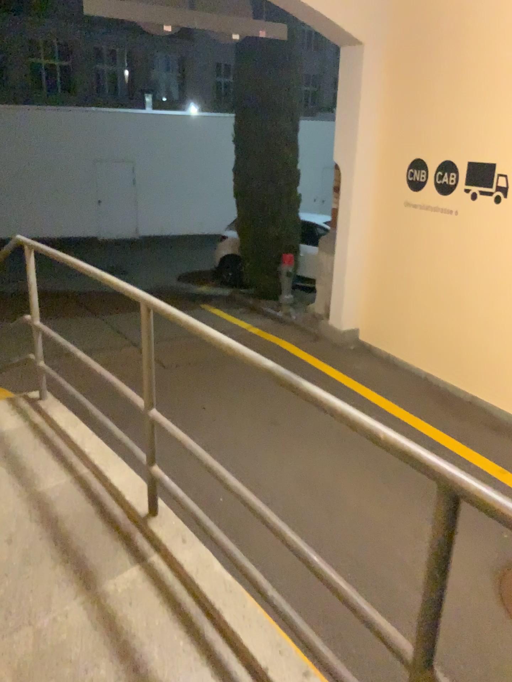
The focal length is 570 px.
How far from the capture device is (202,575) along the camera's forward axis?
2.04 m

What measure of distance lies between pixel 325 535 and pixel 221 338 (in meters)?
2.46

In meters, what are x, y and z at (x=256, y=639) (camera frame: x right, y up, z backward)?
(0.00, -0.95, -1.77)

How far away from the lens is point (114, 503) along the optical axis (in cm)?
240

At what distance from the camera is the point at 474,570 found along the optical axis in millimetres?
3486

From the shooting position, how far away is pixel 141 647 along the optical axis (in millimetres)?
1734

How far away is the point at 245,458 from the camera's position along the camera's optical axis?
4539 millimetres

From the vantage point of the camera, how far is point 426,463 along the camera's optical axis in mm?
1035

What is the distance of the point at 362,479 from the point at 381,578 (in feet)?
3.27

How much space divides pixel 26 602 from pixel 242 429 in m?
3.09

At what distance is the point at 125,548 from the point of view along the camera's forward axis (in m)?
2.15

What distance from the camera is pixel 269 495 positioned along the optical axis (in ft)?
13.3

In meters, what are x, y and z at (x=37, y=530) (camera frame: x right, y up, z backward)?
(-0.85, -0.77, -2.23)

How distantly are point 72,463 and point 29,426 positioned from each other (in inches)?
19.1

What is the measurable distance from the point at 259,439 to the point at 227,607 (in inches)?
113

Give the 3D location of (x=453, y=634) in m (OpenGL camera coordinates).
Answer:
(1.05, -1.59, -3.02)

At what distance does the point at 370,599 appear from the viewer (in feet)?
9.98
